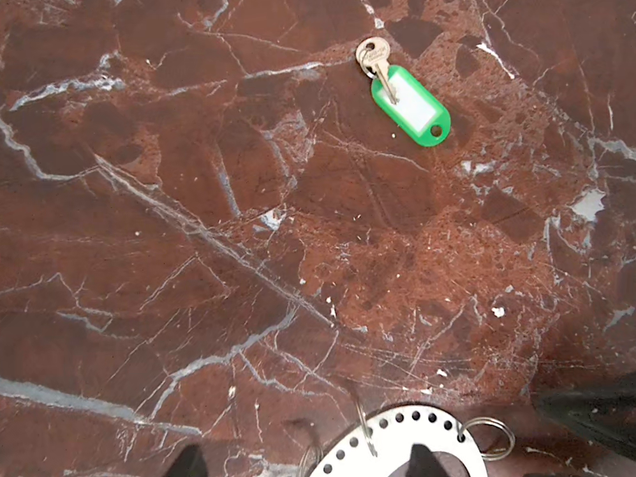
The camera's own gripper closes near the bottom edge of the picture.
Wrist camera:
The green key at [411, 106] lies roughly 182mm from the fingertips.
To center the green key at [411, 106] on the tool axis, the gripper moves 59mm to the right and 38mm up.
